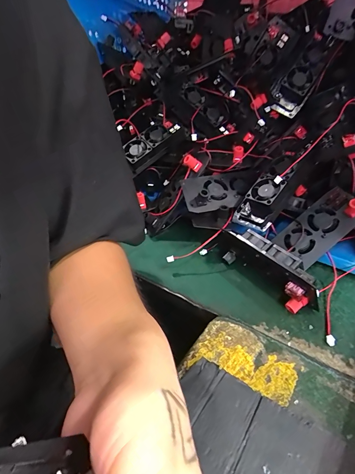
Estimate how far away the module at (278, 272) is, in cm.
35.8
